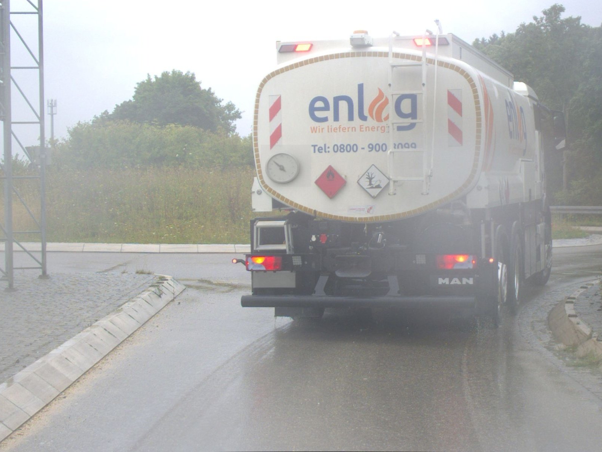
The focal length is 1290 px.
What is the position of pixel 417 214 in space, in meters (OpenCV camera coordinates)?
(1.15, -0.11, 12.65)

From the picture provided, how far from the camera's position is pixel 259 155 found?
12994 millimetres

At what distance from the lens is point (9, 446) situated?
7.57m

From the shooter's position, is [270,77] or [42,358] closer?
[42,358]

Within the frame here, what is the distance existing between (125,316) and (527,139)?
4.47m

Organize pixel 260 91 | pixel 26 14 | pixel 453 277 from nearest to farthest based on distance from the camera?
1. pixel 453 277
2. pixel 260 91
3. pixel 26 14

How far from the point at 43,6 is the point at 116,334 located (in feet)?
22.9

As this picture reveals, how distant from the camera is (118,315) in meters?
13.0

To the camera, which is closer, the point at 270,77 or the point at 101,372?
the point at 101,372

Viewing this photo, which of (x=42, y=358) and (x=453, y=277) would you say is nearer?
(x=42, y=358)

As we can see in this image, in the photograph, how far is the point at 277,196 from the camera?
13037mm

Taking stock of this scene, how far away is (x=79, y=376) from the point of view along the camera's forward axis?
10050mm

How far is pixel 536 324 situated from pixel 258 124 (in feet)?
11.2

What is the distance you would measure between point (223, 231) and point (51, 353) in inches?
113

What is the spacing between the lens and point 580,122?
12.4 meters

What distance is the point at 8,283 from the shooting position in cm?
1713

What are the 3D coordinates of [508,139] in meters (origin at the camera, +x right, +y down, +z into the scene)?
(2.00, -0.83, 12.39)

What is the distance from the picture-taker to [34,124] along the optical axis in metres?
17.8

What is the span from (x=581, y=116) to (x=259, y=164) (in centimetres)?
327

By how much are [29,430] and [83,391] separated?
59.1 inches

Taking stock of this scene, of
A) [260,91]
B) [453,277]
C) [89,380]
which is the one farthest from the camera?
[260,91]

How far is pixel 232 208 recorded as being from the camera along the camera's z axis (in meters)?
12.9

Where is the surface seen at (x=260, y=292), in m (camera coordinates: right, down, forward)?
(-0.40, 0.66, 12.87)
